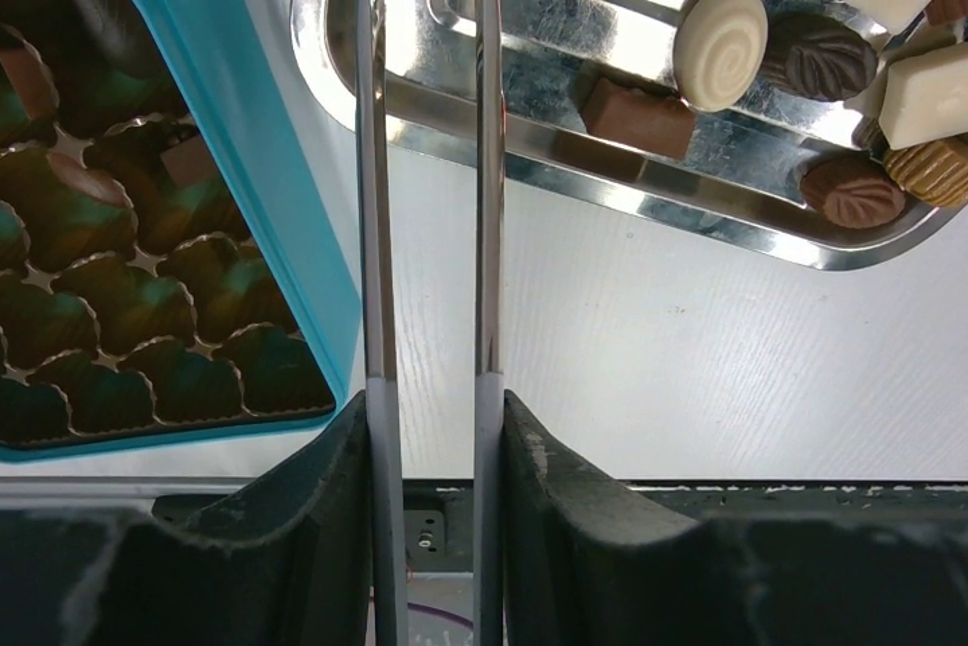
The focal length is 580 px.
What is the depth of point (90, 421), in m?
0.26
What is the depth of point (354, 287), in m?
0.27
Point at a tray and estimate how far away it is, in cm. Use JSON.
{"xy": [722, 194], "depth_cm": 22.8}
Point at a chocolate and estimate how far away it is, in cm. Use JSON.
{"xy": [849, 189], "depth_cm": 21.4}
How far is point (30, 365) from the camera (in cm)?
23.9
